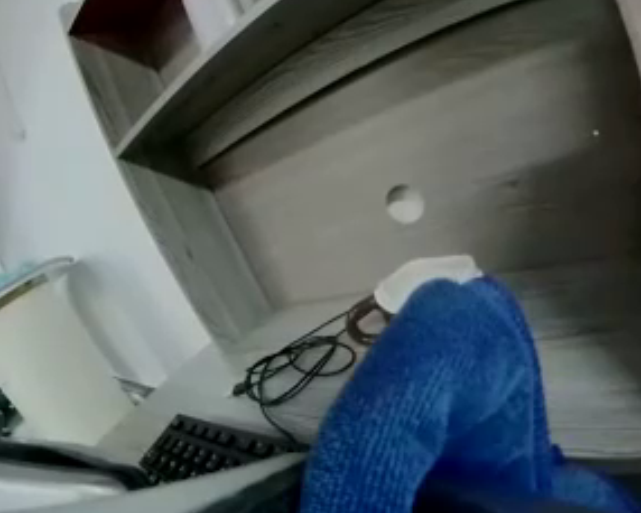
In this image, the depth of the blue cloth at (411, 458) is roughly 67 mm.
Measured point to point, the point at (375, 200) and the blue cloth at (411, 458) are 390 mm apart.
In this image, the point at (115, 84) is behind the point at (294, 88) by roughly 62 mm.
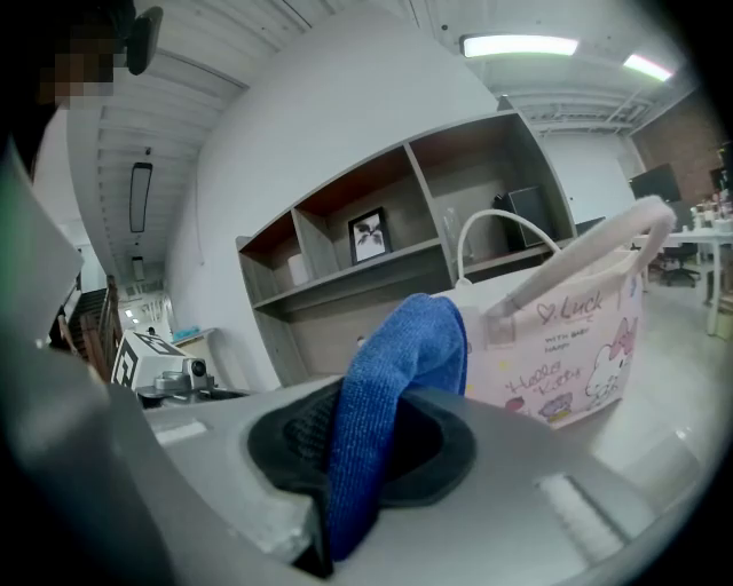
In this image, the depth of the cloth at (401, 355) is roughly 78 mm.
Measured point to point, the cloth at (401, 355) and the point at (290, 232) are 603 mm apart.
